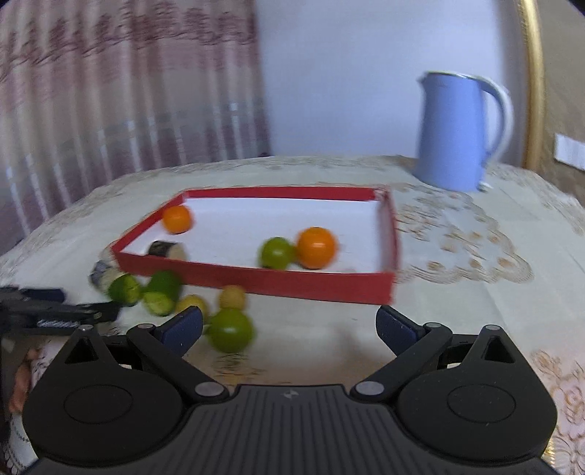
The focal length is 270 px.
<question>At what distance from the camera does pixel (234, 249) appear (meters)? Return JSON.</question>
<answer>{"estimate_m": 0.315}</answer>
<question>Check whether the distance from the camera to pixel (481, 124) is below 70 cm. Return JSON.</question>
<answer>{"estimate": true}</answer>
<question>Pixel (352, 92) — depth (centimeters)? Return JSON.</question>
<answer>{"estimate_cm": 102.3}</answer>
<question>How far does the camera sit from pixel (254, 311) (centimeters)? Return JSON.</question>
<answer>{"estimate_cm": 22.5}</answer>
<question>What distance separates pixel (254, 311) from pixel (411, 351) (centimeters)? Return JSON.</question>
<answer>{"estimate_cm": 16.9}</answer>
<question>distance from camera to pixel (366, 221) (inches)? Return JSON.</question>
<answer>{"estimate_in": 13.5}</answer>
